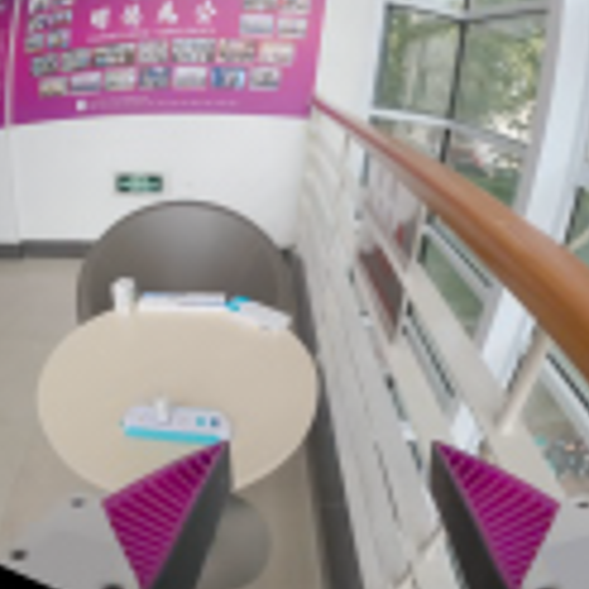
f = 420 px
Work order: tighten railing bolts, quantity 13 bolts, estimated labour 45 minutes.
**Question:** How much distance separates the camera from the wooden handrail at pixel (567, 284)? Report lengths in m. Roughly is fine. Leave out the unit.
**Answer:** 0.3

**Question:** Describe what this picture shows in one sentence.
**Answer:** A gripper with two magenta ridged fingers points toward a round pale table with a few small items on it, beside a dark rounded chair and a railing next to windows.

**Question:** Range to the dark rounded chair at pixel (174, 251)? Report lengths in m. Roughly is fine. Leave out the unit.
**Answer:** 1.6

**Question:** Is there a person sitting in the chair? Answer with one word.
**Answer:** No

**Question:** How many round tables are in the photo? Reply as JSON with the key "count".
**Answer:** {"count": 1}

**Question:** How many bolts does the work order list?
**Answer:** The work order lists 13 bolts.

